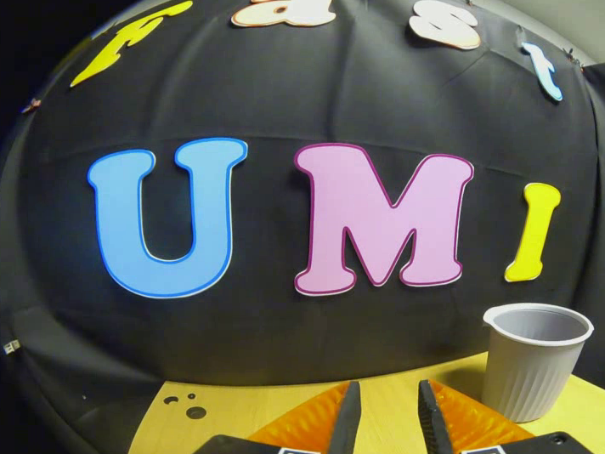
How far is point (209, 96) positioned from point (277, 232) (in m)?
0.27

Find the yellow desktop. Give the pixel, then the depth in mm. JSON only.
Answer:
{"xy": [381, 451], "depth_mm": 283}

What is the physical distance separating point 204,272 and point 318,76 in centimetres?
37.6

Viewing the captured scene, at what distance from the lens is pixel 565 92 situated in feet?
1.26

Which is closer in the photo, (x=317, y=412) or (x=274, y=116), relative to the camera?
(x=317, y=412)

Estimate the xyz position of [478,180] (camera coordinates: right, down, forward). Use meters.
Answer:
(0.308, -0.107, 0.410)

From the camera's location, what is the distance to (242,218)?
39.8 cm

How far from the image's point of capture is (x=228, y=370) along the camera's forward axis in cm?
44.5

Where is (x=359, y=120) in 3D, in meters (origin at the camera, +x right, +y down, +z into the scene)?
(0.076, -0.186, 0.380)

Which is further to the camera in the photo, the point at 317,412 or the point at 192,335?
the point at 192,335

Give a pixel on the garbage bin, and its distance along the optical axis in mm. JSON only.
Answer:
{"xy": [534, 357], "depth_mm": 223}

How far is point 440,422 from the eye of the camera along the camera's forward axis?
6.3 cm

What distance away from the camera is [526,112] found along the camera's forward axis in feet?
1.25

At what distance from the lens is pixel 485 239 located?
1.413ft

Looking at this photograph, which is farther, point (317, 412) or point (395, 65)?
point (395, 65)

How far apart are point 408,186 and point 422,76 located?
232mm

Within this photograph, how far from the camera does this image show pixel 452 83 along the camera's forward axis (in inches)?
14.96

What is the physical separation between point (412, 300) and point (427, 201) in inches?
8.07

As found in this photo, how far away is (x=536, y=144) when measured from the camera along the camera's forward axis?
40.4 centimetres
